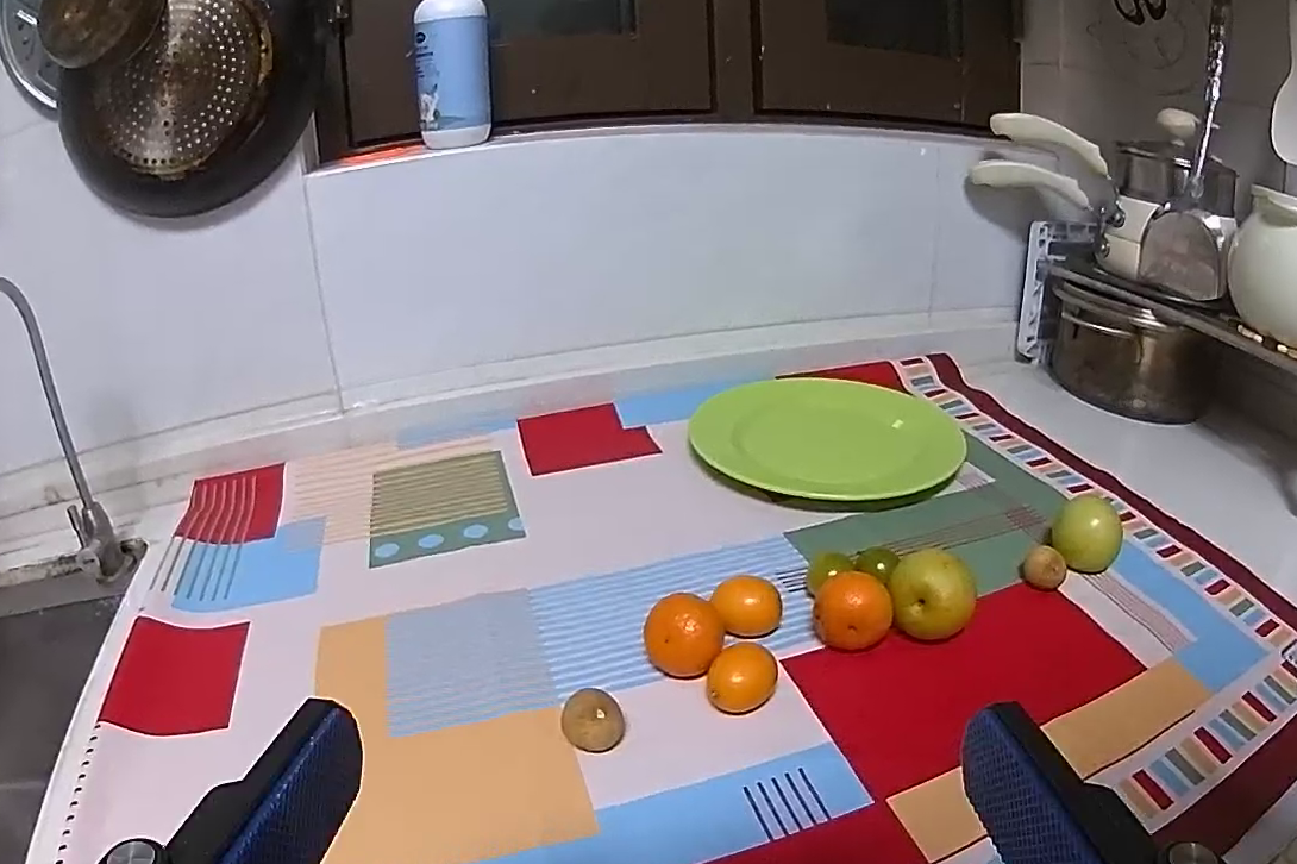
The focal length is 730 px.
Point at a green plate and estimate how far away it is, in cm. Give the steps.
Position in the image: (812, 438)
Edge pixels: (689, 428), (966, 451)
Apparent size = sqrt((966 - 689)^2 + (451 - 428)^2) = 278 px
True size ≈ 21.8 cm
Distance = focal length * true size / apparent size = 730 * 21.8 / 278 = 57.2 cm
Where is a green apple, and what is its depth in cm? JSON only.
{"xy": [931, 589], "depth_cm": 35.2}
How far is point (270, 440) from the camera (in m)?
0.560
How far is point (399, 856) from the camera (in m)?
0.263
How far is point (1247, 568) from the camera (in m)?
0.400
